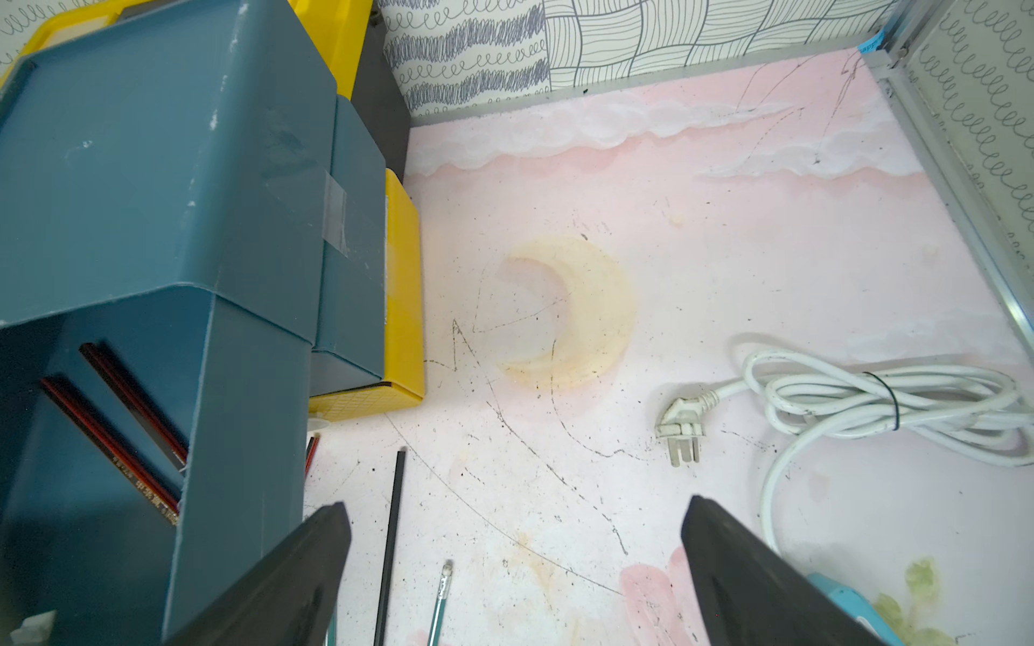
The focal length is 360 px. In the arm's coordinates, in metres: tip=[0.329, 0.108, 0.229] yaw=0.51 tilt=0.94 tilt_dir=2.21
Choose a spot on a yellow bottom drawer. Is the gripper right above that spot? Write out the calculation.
Yellow bottom drawer: pixel (403, 280)
Where the gripper would land: (562, 514)
Offset right in the picture ≈ -0.130 m
Offset up in the picture ≈ 0.177 m
Picture right, in the arm's axes = (cos(yaw), sin(yaw)) = (cos(0.51), sin(0.51)) = (0.873, 0.488)
Picture up, in the arm's axes = (-sin(yaw), cos(yaw)) = (-0.488, 0.873)
Move = offset right × picture right + offset up × picture up = -0.130 × (0.873, 0.488) + 0.177 × (-0.488, 0.873) = (-0.200, 0.091) m
Target = tip + move = (0.329, 0.108) + (-0.200, 0.091) = (0.129, 0.199) m
Distance to move = √((-0.200)² + 0.091²) = 0.220 m
Lined up (within 0.02 m)? 0.220 ≥ 0.02, so no
